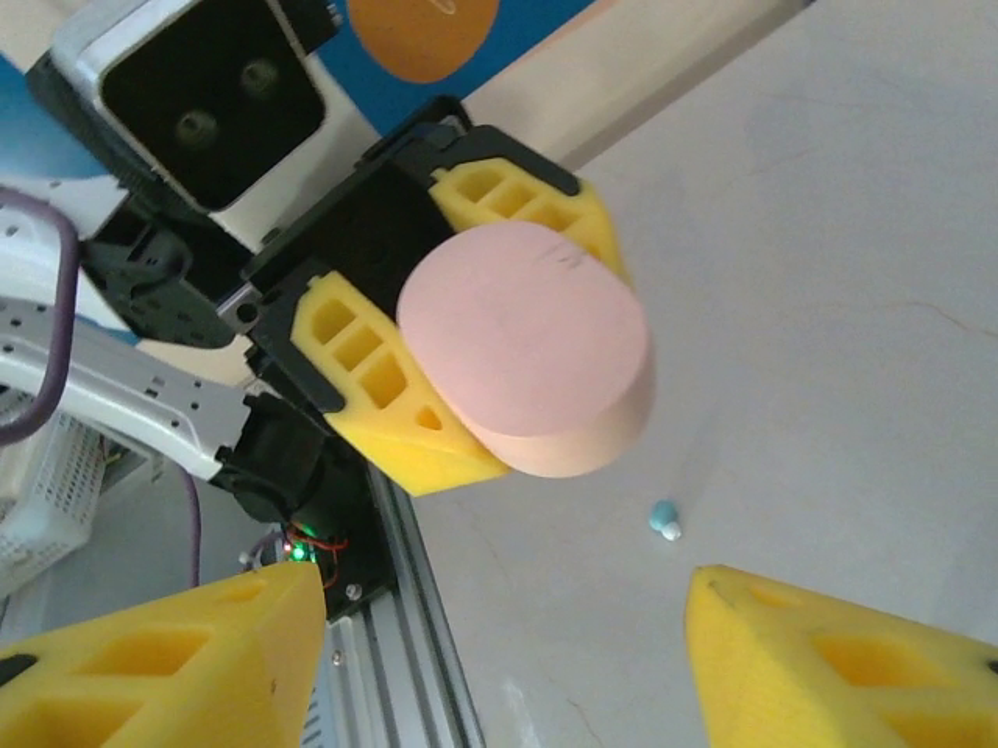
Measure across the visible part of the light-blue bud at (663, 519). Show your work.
Actual size ≈ 2.5 cm
Edge pixels: (661, 501), (667, 540)
Apparent size = √((667 − 661)² + (540 − 501)²) = 39 px
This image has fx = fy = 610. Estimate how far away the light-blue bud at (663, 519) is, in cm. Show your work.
Distance = focal length × actual size ÷ apparent size = 610 × 2.5 ÷ 39 = 39.1 cm
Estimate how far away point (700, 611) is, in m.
0.087
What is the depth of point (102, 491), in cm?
81.5
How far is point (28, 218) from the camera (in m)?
0.277
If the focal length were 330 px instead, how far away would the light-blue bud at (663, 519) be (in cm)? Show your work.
Distance = focal length × actual size ÷ apparent size = 330 × 2.5 ÷ 39 = 21.2 cm
